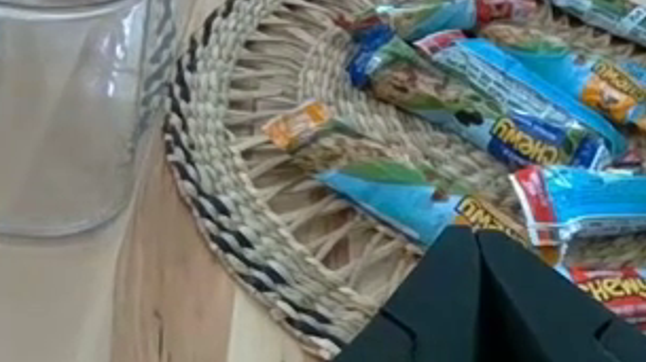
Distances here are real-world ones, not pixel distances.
**Question:** Calculate the distance from the spot at [515, 202] to the spot at [373, 183].
**Answer:** About 6.2 centimeters apart.

**Question:** Between the spot at [399, 333] and the spot at [282, 98], which is at greater depth?
**Answer:** Farther: the spot at [282, 98]

**Question:** Is the gap between the camera and the spot at [327, 81] smaller than 69 centimeters? Yes or no?
**Answer:** Yes.

**Question:** What's the range from the camera to the spot at [214, 28]?
**Answer:** The spot at [214, 28] sits about 34.4 centimeters away.

